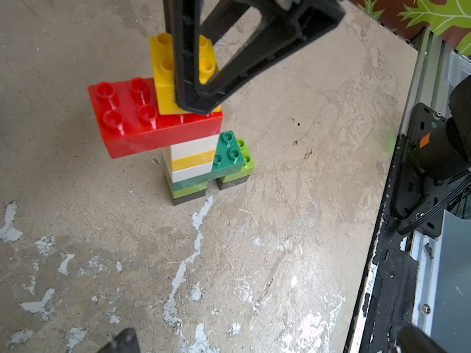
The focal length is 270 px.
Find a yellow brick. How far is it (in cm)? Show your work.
Pixel: (201, 159)
Opposite edges: (165, 159), (212, 161)
Size in the image = √((212 - 165)² + (161 - 159)²) = 47 px
Physical size ≈ 3.3 cm
Depth = focal length · physical size / size in the image = 270 · 3.3 / 47 = 19.0 cm
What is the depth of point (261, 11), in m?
0.108
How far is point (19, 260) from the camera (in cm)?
21.2
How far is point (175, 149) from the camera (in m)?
0.165
